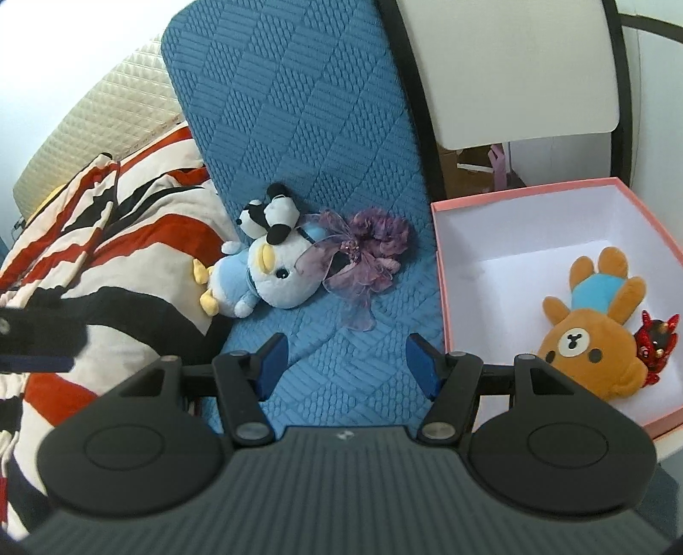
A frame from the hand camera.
**Question:** Give me the depth of pixel (564,274).
**Answer:** 0.384m

**Question:** Does the white plastic bin @ (502,301) lie beyond 0.3m of the camera? Reply YES or NO.
**Answer:** YES

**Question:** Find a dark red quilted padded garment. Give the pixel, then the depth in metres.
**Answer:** no dark red quilted padded garment in this image

**Question:** For this image, determine the depth of the brown bear plush.
**Answer:** 0.228m

**Question:** Can you see a light blue penguin plush? Reply YES or NO.
**Answer:** YES

